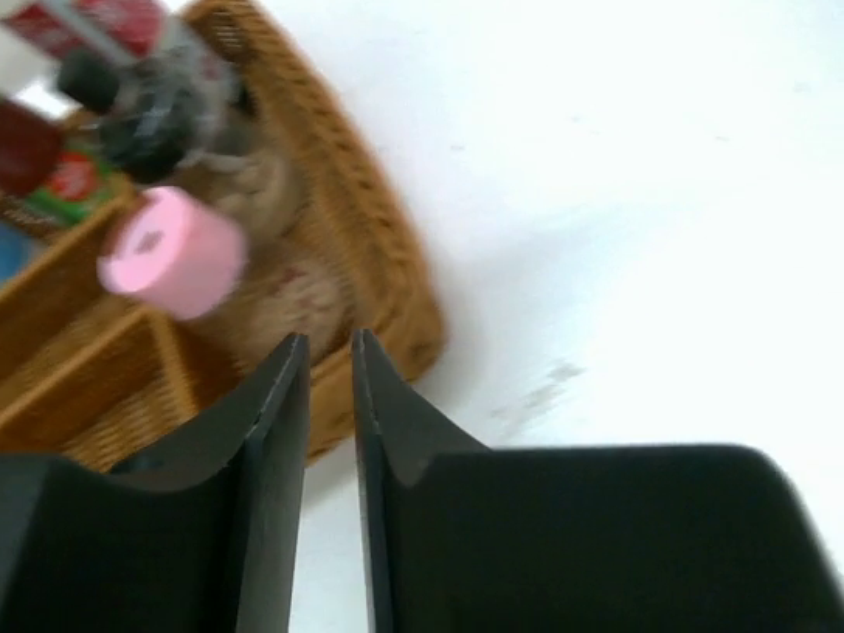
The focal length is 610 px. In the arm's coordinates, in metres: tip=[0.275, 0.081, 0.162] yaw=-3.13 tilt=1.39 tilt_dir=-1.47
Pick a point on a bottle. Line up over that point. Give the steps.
Bottle: at (22, 151)
Going straight down, the gripper lands at: (501, 449)
Error right in the image ≈ -0.208 m
Error up in the image ≈ 0.161 m
Image right, in the arm's axes = (cos(yaw), sin(yaw)) = (cos(-3.13), sin(-3.13)) = (-1.000, -0.012)
Image up, in the arm's axes = (-sin(yaw), cos(yaw)) = (0.012, -1.000)
Move = error right × image right + error up × image up = -0.208 × (-1.000, -0.012) + 0.161 × (0.012, -1.000) = (0.210, -0.159) m
Goal = tip + move = (0.275, 0.081) + (0.210, -0.159) = (0.485, -0.078) m
Length of the move = √(0.210² + (-0.159)²) = 0.263 m
Lined up to begin with (within 0.02 m)? 0.263 ≥ 0.02, so no
